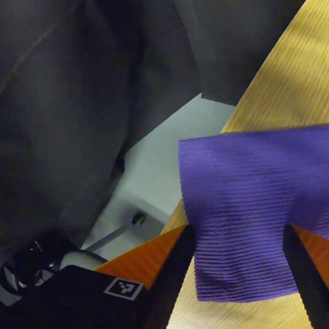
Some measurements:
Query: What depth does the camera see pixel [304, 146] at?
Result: 135 mm
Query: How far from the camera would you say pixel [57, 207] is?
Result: 674 mm
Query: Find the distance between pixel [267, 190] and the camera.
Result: 141 mm
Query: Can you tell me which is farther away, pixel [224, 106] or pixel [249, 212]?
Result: pixel [224, 106]
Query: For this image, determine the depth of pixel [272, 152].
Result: 142 mm
